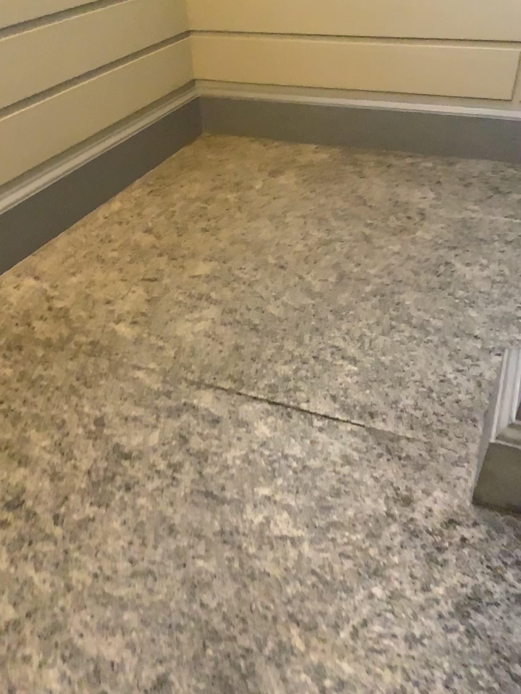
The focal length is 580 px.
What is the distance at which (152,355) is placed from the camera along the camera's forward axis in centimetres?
220

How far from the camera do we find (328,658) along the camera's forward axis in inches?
51.2

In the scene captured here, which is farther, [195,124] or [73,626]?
[195,124]

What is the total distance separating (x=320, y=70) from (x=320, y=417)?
263cm

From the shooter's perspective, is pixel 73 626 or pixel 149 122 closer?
pixel 73 626

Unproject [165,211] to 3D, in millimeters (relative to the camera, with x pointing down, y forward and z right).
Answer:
(-712, 3201, -521)

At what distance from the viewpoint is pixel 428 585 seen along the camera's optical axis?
1423 millimetres

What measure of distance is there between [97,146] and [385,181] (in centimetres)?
165

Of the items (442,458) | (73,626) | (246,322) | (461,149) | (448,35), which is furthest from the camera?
(461,149)

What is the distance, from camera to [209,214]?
10.3 feet

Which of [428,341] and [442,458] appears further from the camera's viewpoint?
[428,341]

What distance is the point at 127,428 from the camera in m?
1.90

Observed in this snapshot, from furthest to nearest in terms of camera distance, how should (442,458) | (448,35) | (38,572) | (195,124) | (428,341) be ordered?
(195,124) → (448,35) → (428,341) → (442,458) → (38,572)

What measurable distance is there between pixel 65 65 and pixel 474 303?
2.28m

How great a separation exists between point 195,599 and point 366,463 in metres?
0.63

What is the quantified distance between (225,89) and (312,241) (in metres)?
1.71

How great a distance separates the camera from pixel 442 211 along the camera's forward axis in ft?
9.95

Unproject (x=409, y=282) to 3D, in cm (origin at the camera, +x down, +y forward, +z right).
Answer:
(-25, 251, 66)

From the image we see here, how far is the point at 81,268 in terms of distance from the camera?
2756mm

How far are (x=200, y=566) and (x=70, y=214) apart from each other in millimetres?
2189

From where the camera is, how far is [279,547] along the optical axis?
1.53 metres

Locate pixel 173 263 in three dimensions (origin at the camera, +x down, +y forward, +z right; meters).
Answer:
(-0.37, 2.76, -0.41)

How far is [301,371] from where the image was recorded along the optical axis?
2.08 m
